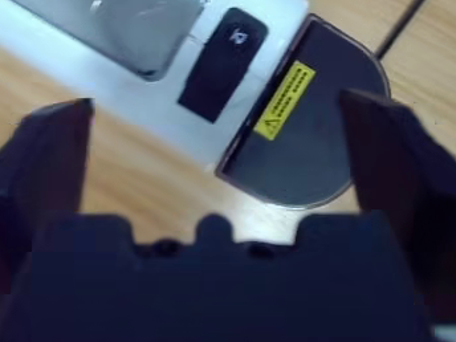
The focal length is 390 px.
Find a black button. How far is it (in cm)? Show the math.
Location: (222, 64)
Opposite edges: (194, 111), (250, 16)
Span in pixels = sqrt((250 - 194)^2 + (111 - 16)^2) = 110 px
Real span ≈ 4.7 cm
Depth = focal length * real span / span in pixels = 390 * 4.7 / 110 = 16.7 cm
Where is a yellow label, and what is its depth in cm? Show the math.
Location: (284, 102)
Opposite edges: (262, 135), (306, 66)
Span in pixels = sqrt((306 - 262)^2 + (135 - 66)^2) = 82 px
Real span ≈ 4.5 cm
Depth = focal length * real span / span in pixels = 390 * 4.5 / 82 = 21.4 cm
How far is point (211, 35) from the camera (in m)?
0.166
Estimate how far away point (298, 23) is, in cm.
17.5
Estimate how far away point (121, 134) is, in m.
0.392
